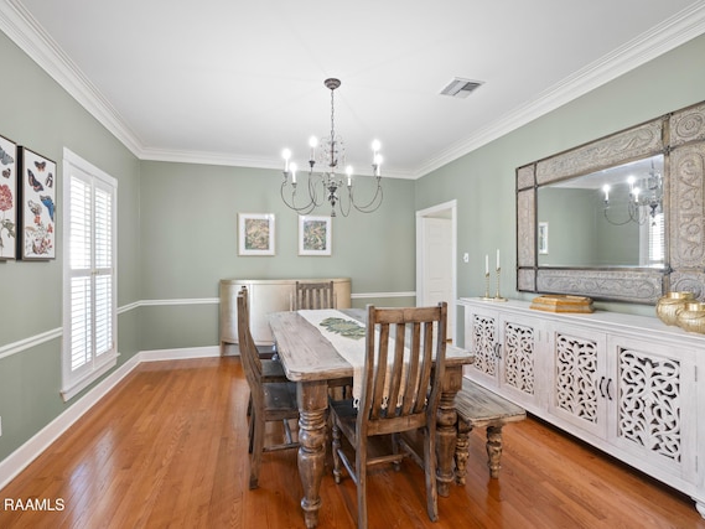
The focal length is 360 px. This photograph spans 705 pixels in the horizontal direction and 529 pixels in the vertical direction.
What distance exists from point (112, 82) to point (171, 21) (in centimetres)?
113

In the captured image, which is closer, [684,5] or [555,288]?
[684,5]

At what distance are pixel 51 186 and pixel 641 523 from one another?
4.01m

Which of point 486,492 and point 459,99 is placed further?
point 459,99

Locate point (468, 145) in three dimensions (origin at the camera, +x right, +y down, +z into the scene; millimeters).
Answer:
(1356, -1387, 4253)

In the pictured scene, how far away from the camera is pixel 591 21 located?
7.21 feet

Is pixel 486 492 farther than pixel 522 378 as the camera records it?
No

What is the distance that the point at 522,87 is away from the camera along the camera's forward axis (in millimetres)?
3002

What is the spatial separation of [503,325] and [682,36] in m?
2.24

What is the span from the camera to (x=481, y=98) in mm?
3211

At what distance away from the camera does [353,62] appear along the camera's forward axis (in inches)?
103

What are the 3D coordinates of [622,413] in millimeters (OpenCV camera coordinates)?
(1626, 895, 2202)

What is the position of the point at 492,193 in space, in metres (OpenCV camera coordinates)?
(1.50, -0.76, 3.91)

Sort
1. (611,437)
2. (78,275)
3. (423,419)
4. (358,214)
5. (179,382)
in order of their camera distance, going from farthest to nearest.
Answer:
(358,214) → (179,382) → (78,275) → (611,437) → (423,419)

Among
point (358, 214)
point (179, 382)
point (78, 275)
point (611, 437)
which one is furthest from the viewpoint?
point (358, 214)

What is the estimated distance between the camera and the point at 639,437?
2105 mm

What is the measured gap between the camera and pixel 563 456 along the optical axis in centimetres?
239

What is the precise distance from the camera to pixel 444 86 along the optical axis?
2971mm

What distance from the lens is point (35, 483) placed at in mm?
2067

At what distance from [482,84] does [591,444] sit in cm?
275

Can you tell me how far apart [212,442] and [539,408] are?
2.43m

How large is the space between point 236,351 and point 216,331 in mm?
380

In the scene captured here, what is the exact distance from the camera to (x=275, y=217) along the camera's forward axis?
5072mm
